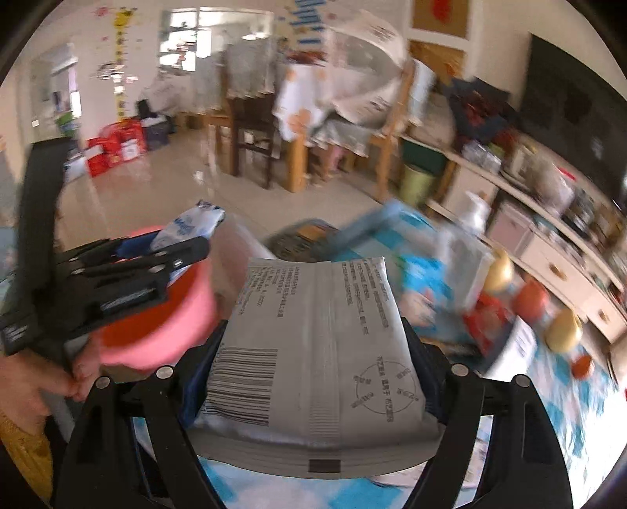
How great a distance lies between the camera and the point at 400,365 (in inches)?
3.01

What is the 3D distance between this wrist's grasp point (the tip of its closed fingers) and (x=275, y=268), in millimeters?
40

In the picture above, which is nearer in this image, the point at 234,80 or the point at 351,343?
the point at 351,343

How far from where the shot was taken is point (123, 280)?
0.302 ft

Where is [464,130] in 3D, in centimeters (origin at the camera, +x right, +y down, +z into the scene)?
(82.1, -71.0, 100.2)

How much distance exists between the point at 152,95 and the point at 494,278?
3363 millimetres

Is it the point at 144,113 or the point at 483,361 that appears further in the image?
the point at 144,113

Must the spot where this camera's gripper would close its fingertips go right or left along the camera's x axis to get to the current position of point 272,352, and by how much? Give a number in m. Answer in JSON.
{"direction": "left", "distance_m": 0.018}

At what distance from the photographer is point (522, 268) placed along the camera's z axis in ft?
3.222

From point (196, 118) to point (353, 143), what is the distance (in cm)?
264.8

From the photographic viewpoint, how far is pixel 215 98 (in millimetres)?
1167

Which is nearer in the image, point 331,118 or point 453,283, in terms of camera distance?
point 453,283

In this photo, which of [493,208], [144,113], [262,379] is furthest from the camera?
[144,113]

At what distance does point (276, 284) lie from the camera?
0.405 feet

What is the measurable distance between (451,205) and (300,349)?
1.411 meters

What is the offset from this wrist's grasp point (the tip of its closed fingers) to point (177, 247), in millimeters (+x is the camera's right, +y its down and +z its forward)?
(-97, -45, 18)

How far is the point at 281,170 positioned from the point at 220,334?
1645 millimetres

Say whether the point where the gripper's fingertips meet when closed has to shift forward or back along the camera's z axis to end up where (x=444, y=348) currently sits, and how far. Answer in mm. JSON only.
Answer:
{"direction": "forward", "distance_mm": 120}

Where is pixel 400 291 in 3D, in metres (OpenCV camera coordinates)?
(0.107, 0.040, 0.289)

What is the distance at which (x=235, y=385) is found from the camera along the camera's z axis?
0.244 feet

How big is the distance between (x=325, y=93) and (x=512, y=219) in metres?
1.144

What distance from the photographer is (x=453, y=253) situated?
1.032 feet

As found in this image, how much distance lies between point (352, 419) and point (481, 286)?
373mm

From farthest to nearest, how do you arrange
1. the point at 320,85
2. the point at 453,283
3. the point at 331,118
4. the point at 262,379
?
the point at 331,118, the point at 320,85, the point at 453,283, the point at 262,379

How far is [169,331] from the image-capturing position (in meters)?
0.213

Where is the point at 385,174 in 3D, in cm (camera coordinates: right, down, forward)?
(41.4, -50.1, 132.6)

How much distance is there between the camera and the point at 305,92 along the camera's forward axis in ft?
3.302
